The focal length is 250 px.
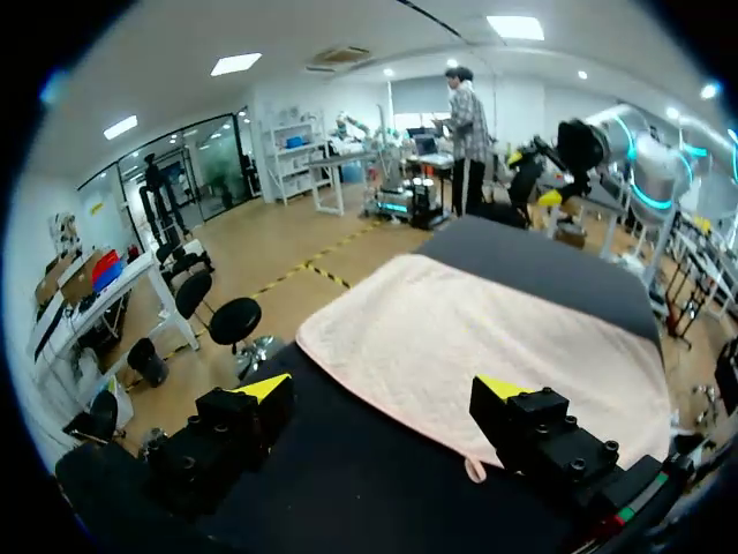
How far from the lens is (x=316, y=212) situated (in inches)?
113.85

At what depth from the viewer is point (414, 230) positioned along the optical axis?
89.99 inches

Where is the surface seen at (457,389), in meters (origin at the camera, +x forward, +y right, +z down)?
(0.287, 0.103, 0.135)

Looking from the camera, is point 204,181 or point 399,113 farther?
point 399,113

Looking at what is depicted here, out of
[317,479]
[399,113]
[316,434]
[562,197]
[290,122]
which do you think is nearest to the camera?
[317,479]

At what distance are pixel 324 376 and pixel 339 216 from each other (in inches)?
101.75

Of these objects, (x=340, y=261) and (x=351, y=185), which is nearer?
(x=340, y=261)

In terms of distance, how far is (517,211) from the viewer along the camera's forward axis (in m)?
1.60

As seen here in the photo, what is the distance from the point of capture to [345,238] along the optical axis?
88.86 inches

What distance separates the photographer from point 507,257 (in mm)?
538

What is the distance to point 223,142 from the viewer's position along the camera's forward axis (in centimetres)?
289.0

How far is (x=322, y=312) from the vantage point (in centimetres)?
42.3

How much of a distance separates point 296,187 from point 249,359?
312.8cm

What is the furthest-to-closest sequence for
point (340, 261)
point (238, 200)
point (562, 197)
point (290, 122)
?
point (238, 200) > point (290, 122) > point (340, 261) > point (562, 197)

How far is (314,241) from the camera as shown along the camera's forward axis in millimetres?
2251

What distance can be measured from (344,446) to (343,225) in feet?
7.96

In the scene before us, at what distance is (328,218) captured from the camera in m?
2.69

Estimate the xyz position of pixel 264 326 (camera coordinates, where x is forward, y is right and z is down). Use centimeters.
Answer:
(139.6, -70.7, 25.2)

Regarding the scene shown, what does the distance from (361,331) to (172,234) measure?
235.1 cm

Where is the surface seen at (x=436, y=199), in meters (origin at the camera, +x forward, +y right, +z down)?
(2.568, 0.653, -0.969)

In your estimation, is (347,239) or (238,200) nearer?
(347,239)

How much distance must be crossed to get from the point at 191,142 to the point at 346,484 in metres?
4.41

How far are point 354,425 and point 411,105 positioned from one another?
16.981 feet
